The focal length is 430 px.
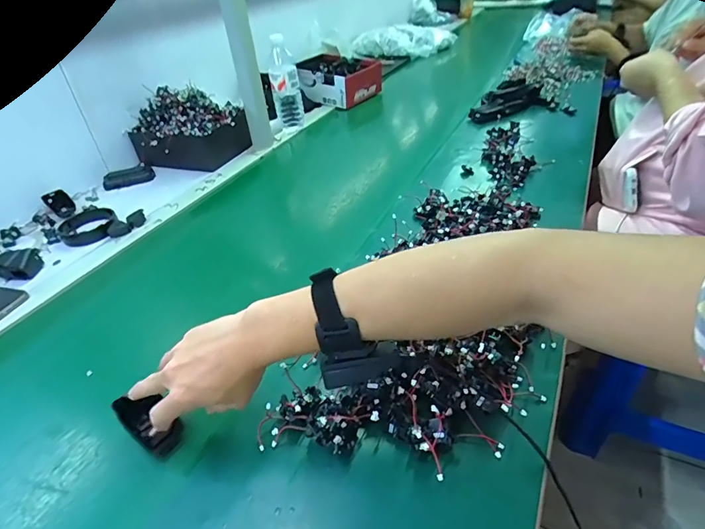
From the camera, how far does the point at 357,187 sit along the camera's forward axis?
872mm

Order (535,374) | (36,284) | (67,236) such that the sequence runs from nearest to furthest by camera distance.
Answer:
(535,374) < (36,284) < (67,236)

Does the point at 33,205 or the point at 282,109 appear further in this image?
the point at 282,109

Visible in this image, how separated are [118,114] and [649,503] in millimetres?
1578

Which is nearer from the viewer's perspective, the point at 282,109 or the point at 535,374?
the point at 535,374

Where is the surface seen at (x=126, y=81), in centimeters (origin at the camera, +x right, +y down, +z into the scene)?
(-53.3, -43.0, 100.5)

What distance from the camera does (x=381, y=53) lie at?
73.79 inches

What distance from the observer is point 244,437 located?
430 millimetres

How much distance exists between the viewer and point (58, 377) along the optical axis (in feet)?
2.672

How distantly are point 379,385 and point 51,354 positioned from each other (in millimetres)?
710

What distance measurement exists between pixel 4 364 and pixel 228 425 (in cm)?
55.7

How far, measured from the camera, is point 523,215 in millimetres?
686

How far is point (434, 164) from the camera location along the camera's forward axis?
0.969 m

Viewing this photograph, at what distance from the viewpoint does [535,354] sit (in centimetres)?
48.1

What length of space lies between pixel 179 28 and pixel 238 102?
19.4 cm

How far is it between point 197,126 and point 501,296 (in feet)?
2.870

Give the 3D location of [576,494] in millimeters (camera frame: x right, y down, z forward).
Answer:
(550, 567, 1050)

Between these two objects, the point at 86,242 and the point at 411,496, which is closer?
the point at 411,496

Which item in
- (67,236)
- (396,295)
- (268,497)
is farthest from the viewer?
(67,236)

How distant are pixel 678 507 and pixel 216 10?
5.048 feet

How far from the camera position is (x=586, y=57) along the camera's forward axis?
161.0 centimetres

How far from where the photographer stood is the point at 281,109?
3.713 feet

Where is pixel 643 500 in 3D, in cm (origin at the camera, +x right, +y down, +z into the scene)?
(70.7, 57.4, 103.6)
